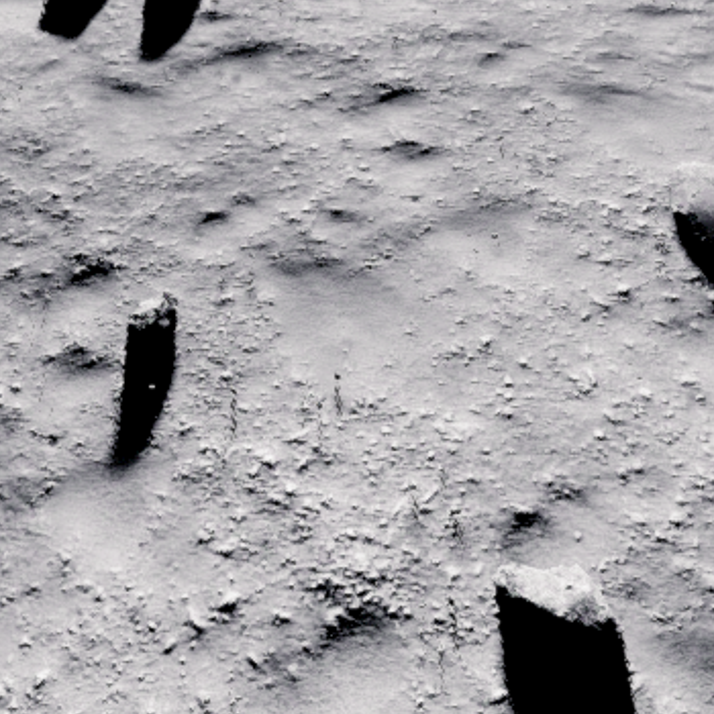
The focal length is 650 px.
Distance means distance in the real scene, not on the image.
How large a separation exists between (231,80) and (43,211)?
9.71 feet

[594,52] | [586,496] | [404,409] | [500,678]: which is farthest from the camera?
[594,52]

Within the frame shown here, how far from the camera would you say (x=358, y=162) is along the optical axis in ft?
23.3

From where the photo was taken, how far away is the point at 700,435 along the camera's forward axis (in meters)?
5.44

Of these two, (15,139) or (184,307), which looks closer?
(184,307)

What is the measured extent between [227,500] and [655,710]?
2.98 metres

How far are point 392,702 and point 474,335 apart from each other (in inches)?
113

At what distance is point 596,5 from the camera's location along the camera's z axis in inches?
348

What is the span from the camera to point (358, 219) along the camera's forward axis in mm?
6634

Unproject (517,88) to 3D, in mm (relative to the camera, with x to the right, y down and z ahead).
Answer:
(1872, -3232, 7832)

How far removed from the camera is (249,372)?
5.74 meters

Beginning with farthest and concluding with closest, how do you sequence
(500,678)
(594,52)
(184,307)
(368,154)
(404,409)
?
(594,52), (368,154), (184,307), (404,409), (500,678)

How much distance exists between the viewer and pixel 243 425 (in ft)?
18.0

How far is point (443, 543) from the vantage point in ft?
16.2

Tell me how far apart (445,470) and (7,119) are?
6.89 meters

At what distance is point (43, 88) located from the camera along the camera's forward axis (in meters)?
7.94

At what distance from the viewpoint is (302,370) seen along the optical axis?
5747mm

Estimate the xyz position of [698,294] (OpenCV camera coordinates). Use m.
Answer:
(2.91, -0.59, 6.18)

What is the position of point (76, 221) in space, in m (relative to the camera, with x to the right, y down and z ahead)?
(-3.10, -1.49, 6.70)

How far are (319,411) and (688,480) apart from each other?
2.71 m

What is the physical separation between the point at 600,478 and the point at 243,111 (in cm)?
550

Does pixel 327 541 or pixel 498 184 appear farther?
pixel 498 184

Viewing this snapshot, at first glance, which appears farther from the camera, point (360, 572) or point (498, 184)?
point (498, 184)
